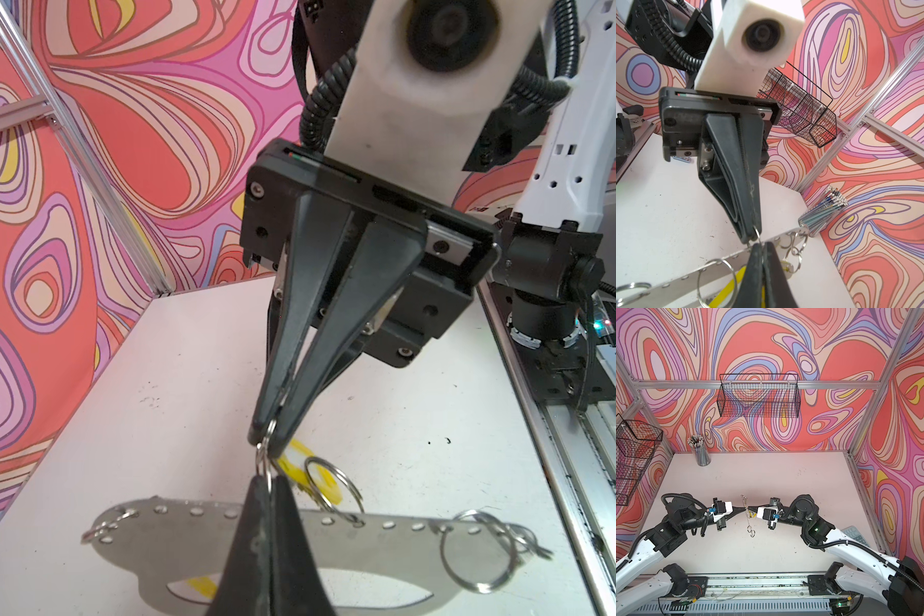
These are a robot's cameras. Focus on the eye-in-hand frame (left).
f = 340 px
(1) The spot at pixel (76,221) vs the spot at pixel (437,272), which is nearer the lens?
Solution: the spot at pixel (437,272)
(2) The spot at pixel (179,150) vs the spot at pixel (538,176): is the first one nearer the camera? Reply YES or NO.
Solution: NO
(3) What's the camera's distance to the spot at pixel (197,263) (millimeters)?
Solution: 870 millimeters
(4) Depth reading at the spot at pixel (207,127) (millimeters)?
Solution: 660 millimeters
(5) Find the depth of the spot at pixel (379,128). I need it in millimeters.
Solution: 123 millimeters
